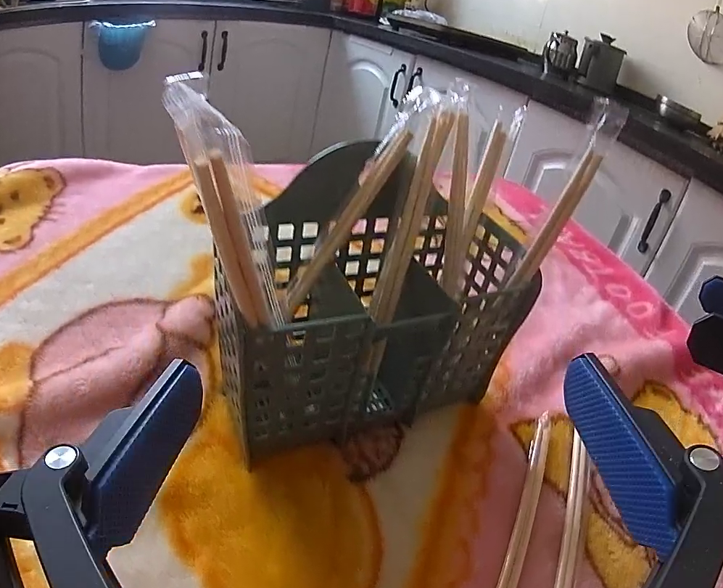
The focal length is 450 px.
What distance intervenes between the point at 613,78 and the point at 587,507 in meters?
1.255

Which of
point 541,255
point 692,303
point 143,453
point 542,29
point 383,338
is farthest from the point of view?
point 542,29

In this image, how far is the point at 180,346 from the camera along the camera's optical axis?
29.5cm

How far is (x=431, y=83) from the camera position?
3.473 feet

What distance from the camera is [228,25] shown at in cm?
113.6

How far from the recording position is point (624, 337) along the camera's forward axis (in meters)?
0.410

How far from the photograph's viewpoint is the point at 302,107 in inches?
57.76

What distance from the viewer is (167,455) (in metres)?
0.090

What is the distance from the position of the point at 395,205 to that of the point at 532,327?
0.215 m

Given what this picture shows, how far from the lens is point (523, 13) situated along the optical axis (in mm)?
1304

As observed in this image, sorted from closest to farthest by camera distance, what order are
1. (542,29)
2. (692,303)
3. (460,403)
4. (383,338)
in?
1. (383,338)
2. (460,403)
3. (692,303)
4. (542,29)

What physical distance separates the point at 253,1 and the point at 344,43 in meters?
0.358

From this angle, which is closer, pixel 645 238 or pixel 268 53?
pixel 645 238

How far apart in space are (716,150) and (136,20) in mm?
1539

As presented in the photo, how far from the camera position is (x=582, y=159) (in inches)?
8.28

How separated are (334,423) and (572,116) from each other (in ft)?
2.563

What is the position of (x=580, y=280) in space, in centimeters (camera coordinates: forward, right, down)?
(49.0, 26.1, -1.1)

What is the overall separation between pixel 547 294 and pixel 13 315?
50.6 cm

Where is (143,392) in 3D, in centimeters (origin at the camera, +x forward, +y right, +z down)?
(26.2, -14.1, 6.7)

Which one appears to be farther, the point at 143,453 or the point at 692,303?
the point at 692,303

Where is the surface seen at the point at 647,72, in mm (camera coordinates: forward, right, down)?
(1020, 862, -641)

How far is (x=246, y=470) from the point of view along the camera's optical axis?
24.0 cm

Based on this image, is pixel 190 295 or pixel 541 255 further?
pixel 190 295
